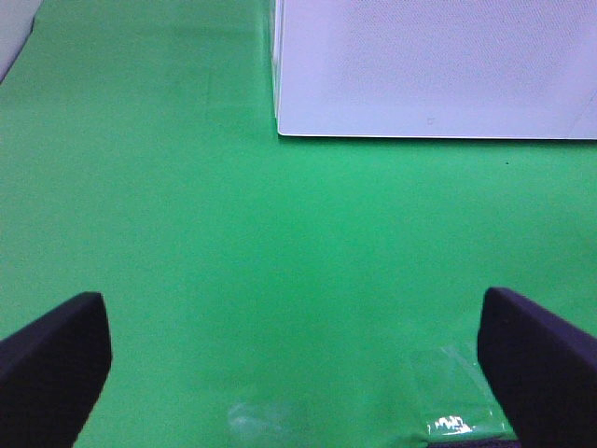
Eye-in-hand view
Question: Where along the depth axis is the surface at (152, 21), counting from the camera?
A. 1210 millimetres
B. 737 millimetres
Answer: B.

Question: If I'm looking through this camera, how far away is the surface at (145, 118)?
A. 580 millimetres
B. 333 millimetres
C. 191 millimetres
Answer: A.

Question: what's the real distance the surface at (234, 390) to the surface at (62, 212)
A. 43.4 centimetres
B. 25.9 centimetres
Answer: B.

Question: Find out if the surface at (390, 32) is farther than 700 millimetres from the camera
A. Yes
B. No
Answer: B.

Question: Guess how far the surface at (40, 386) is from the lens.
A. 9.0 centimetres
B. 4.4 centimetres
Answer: A.

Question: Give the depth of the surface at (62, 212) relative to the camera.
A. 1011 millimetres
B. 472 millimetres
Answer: B.

